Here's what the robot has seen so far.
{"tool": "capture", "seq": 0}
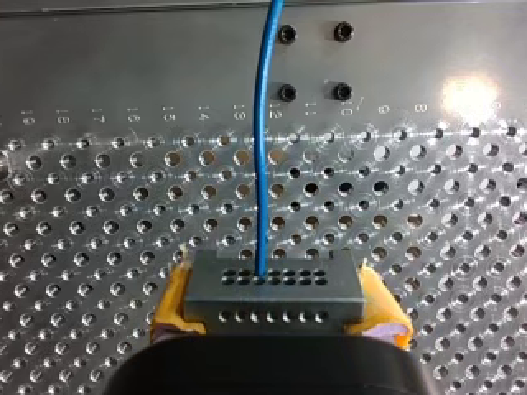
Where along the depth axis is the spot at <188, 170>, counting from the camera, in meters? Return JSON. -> {"value_m": 0.288}
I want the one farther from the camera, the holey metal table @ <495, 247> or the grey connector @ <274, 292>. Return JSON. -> {"value": "holey metal table"}
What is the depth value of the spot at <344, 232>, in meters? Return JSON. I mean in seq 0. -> {"value_m": 0.294}
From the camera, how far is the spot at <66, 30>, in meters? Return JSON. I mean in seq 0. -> {"value_m": 0.273}
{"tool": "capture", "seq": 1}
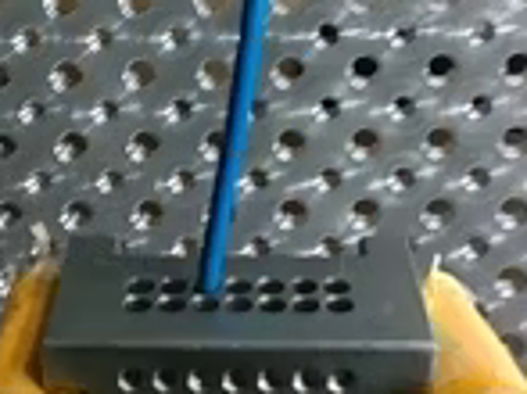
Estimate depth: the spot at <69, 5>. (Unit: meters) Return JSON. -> {"value_m": 0.282}
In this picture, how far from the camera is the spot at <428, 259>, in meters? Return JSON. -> {"value_m": 0.302}
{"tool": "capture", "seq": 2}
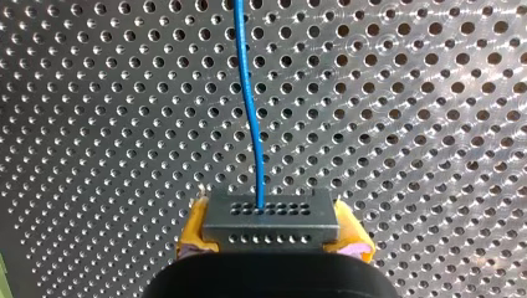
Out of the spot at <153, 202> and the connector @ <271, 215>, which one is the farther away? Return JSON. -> {"value": "spot at <153, 202>"}
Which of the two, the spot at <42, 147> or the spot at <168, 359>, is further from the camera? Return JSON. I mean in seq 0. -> {"value": "spot at <42, 147>"}
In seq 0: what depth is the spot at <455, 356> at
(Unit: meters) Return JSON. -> {"value_m": 0.312}
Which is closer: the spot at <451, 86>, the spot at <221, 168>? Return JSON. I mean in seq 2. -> {"value": "spot at <451, 86>"}
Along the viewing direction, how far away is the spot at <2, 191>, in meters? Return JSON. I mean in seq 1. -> {"value_m": 0.298}
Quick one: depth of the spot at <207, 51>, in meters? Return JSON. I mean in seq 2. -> {"value_m": 0.283}
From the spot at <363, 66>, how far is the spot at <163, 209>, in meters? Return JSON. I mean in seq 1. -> {"value_m": 0.068}
